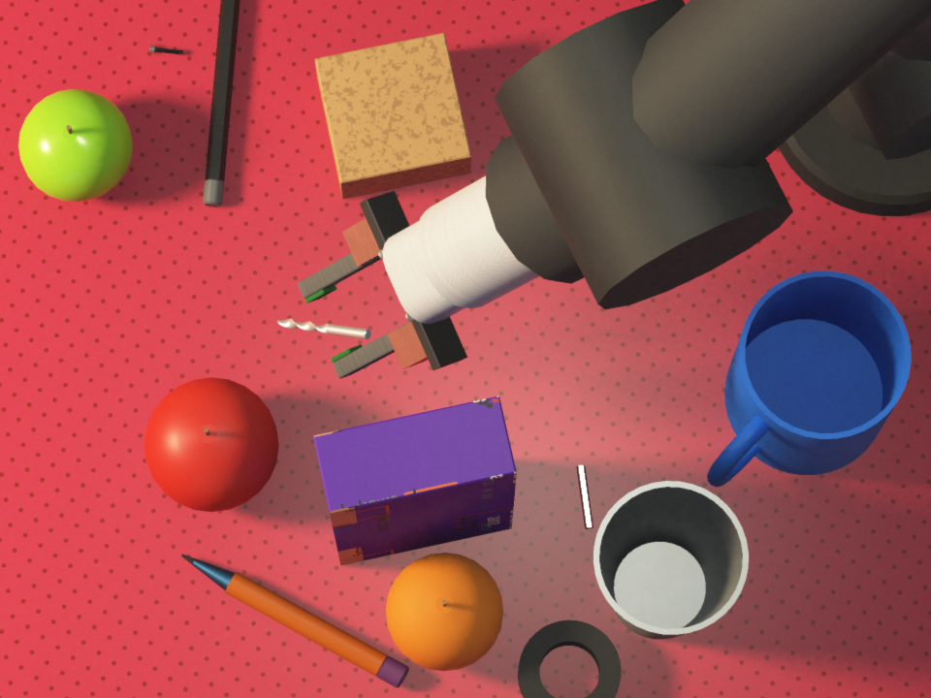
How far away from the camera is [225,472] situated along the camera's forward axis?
1983 mm

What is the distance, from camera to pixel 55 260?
206.7cm

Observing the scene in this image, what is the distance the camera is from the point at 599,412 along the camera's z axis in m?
2.051

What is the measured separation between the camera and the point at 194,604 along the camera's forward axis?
2.029 meters

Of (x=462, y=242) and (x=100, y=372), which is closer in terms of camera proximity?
(x=462, y=242)

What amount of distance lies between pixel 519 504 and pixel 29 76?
360 mm

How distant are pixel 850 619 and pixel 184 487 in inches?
14.28

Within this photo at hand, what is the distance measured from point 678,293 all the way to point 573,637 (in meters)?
0.200

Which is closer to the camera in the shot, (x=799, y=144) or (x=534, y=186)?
(x=534, y=186)

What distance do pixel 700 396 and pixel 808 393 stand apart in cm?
5.8

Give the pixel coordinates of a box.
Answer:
(394,115)

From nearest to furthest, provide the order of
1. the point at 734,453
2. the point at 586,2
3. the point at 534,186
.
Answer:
1. the point at 534,186
2. the point at 734,453
3. the point at 586,2

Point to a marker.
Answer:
[304,623]

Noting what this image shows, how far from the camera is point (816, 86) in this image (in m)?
1.712

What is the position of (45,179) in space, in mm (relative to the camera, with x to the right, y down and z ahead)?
(-225, -91, 2033)

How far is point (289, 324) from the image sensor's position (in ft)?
6.502

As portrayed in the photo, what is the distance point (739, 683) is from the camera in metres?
2.021

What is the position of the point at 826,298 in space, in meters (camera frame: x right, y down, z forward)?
(0.191, -0.027, 2.002)

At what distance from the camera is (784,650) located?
202.5cm
